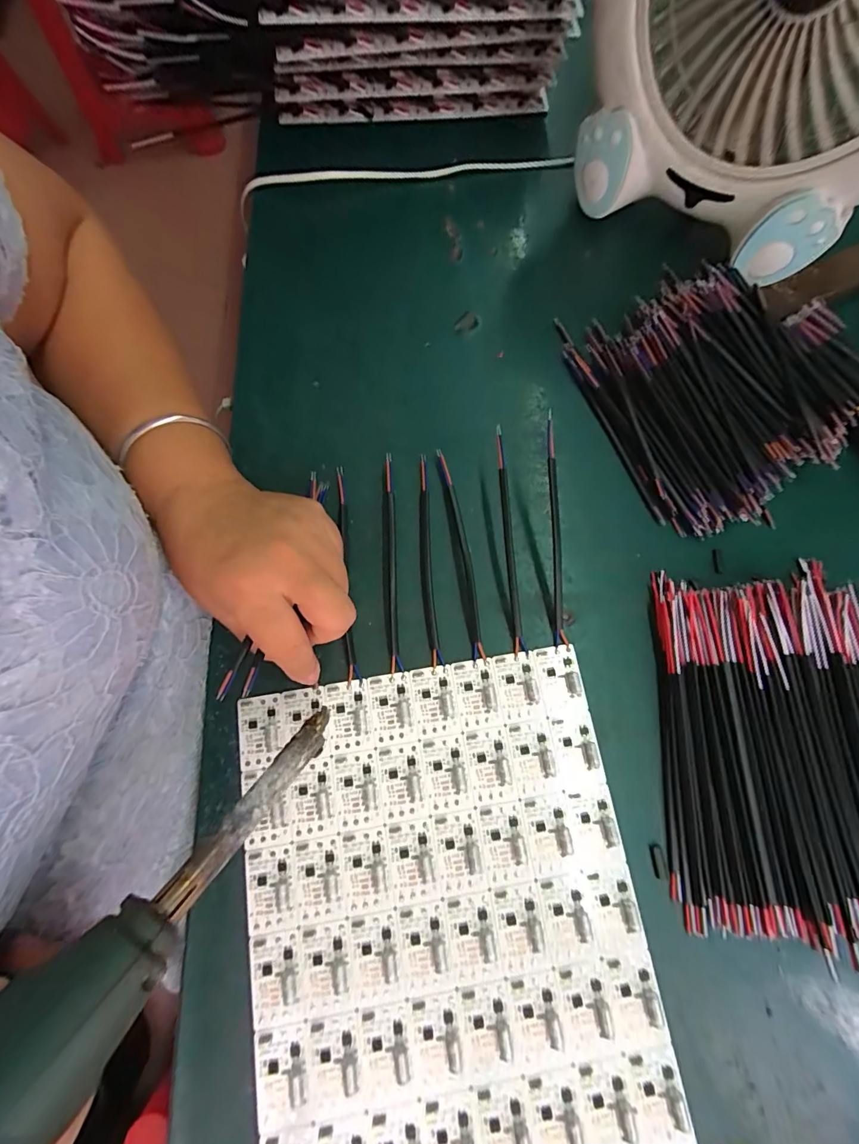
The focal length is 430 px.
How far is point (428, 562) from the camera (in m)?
0.27
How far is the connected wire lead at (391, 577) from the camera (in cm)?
27.1
